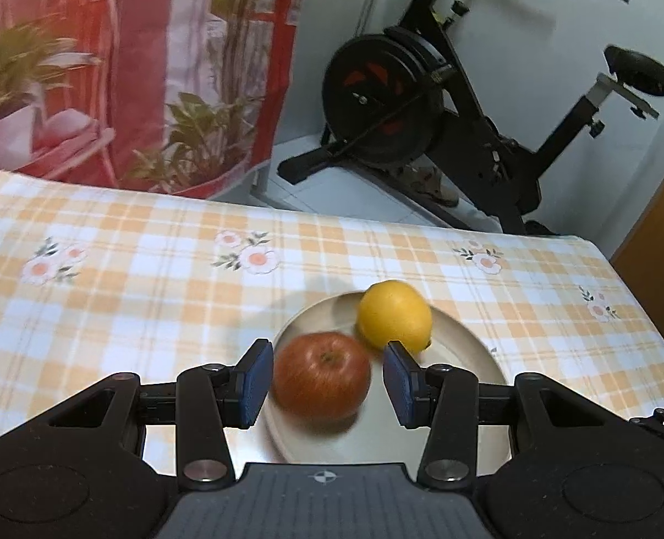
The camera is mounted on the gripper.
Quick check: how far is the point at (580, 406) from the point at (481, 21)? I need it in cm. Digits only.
150.4
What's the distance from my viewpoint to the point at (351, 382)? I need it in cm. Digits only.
25.4
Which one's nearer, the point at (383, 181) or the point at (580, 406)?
point at (580, 406)
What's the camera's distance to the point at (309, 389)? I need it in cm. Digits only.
24.8
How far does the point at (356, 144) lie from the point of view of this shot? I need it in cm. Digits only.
142.8
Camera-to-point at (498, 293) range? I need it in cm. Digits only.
43.3
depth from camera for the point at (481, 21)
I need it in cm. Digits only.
118.4
